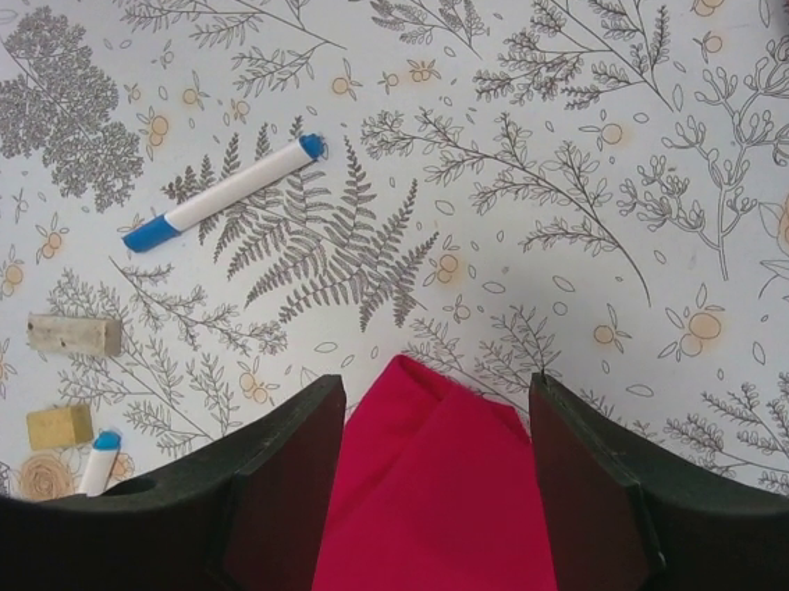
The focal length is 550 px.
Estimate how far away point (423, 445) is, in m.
0.24
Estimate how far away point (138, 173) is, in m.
0.30
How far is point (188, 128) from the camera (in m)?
0.29
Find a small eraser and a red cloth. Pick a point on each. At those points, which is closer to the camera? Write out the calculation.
Small eraser: pixel (52, 334), depth ≈ 30.4 cm
Red cloth: pixel (434, 554), depth ≈ 24.6 cm
Depths: 24.6 < 30.4
Closer to the camera: red cloth
